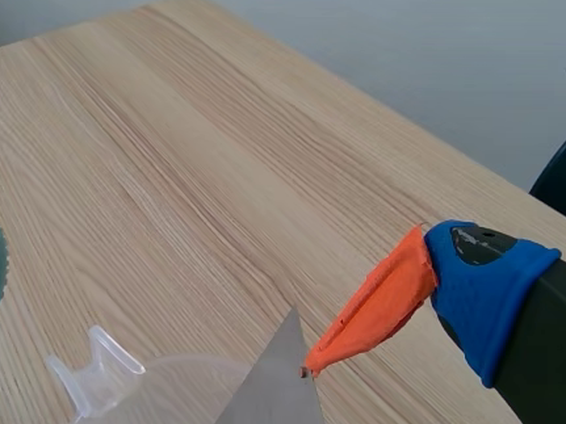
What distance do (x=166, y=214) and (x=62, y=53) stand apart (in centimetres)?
29.8

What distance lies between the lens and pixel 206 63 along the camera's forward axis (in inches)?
21.92

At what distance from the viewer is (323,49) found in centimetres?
93.5

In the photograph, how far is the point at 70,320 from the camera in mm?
325

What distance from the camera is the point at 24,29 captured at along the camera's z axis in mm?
997

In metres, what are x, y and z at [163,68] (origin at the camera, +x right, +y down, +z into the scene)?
(-0.128, -0.153, 0.549)

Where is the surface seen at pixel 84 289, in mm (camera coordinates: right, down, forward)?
(-135, 53, 342)

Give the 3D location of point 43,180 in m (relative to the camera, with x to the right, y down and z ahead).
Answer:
(-0.199, -0.026, 0.419)

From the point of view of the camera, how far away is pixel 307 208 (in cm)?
40.3

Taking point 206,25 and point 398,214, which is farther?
point 206,25

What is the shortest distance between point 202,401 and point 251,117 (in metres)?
0.280

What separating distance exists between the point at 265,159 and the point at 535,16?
1.975 feet

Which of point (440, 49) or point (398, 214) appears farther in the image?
point (440, 49)

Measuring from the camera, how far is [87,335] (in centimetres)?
31.8

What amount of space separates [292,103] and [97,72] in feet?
0.700

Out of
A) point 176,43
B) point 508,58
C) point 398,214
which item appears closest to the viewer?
point 398,214

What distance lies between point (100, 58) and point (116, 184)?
0.711ft

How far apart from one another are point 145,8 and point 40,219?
0.375 meters

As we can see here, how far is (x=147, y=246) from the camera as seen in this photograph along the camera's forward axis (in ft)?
1.218

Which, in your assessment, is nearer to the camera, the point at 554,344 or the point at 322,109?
the point at 554,344

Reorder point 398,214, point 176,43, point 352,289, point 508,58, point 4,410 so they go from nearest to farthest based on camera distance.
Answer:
1. point 4,410
2. point 352,289
3. point 398,214
4. point 176,43
5. point 508,58

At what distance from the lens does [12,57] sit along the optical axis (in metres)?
0.562

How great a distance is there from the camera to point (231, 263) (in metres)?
0.363
